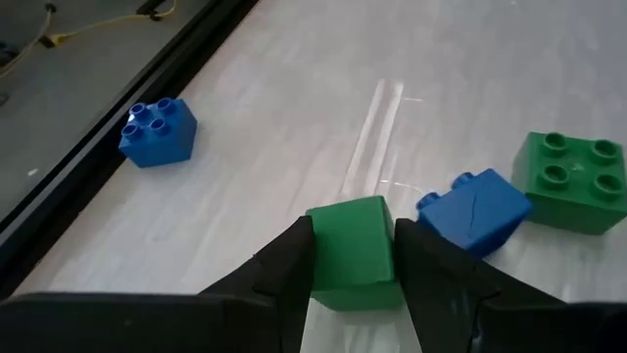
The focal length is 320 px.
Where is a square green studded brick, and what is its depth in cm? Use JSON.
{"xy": [574, 180], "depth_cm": 11.5}
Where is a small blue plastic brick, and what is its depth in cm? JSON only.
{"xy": [473, 212], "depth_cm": 10.1}
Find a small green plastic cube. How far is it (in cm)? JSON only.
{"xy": [350, 251], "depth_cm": 9.8}
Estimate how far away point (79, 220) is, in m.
0.165
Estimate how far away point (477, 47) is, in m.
0.191
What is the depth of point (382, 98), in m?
0.179
